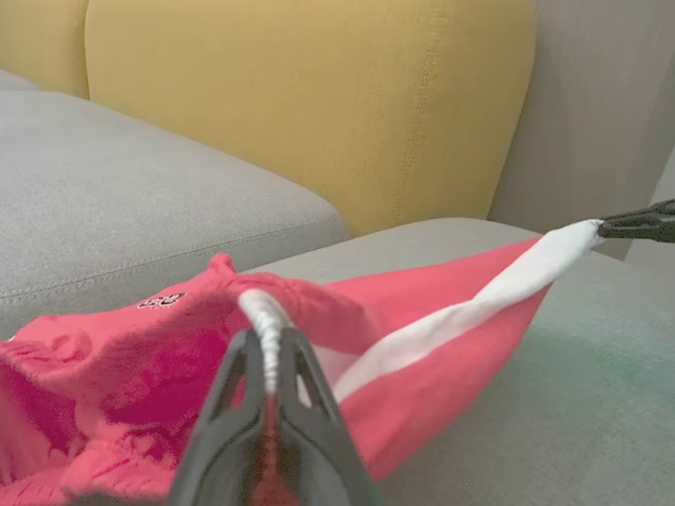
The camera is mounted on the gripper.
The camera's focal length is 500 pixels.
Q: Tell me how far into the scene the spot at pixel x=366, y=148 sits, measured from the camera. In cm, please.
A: 76.0
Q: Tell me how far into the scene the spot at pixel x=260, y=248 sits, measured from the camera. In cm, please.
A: 61.4
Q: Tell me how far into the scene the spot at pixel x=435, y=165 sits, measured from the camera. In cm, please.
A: 76.7
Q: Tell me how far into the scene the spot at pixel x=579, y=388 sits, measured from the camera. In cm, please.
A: 32.1
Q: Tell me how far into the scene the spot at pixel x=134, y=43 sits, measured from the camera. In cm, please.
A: 117.1
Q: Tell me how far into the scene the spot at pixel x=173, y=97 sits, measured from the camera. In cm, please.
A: 108.2
